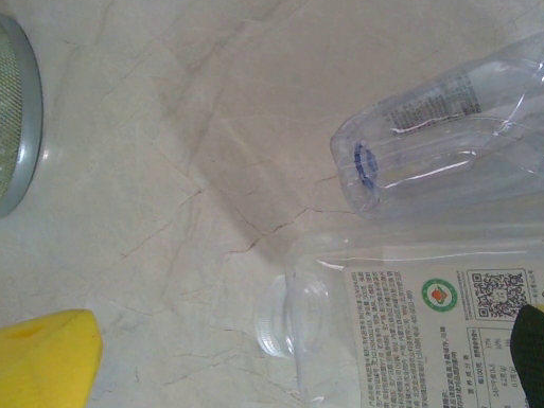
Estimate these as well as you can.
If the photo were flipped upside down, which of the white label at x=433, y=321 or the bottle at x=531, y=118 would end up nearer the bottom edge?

the bottle

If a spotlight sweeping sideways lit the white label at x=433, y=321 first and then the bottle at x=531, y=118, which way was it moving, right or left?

right

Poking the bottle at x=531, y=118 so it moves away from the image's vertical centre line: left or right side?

left

